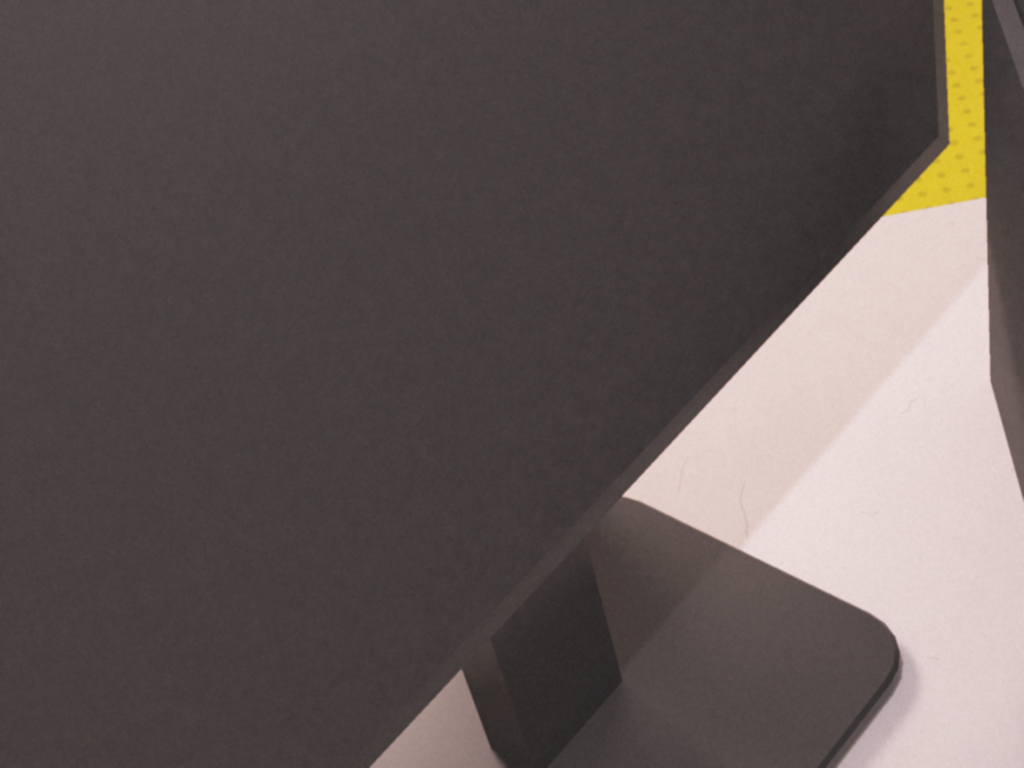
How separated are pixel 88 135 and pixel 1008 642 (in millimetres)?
455

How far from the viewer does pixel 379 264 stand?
51.5 cm

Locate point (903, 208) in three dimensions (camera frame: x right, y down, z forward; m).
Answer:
(0.418, -0.187, 1.928)

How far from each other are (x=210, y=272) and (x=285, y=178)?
1.27 inches

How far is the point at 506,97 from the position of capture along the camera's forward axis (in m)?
0.532

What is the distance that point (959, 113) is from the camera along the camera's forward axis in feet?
6.634

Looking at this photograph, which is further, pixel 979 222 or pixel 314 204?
pixel 979 222

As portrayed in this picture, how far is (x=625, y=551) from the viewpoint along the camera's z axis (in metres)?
0.784

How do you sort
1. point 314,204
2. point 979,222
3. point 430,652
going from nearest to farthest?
point 314,204 → point 430,652 → point 979,222

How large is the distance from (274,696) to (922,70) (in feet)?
1.212

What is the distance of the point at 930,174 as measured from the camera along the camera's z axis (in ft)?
6.425

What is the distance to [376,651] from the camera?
0.581 meters

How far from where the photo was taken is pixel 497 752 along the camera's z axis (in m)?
0.723

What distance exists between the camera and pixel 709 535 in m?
0.782

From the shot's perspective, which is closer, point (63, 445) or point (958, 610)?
point (63, 445)

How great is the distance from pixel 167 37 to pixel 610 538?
0.412 meters

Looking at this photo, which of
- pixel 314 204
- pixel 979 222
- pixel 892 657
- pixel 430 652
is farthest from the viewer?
pixel 979 222

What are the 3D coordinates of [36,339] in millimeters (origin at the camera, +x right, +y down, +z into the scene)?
(-113, -11, 430)

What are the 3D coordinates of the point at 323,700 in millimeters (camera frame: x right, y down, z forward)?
(-59, 100, 568)

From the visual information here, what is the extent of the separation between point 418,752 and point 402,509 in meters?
0.200

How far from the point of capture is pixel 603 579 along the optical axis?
77.6 cm

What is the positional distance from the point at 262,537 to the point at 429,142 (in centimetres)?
12.3
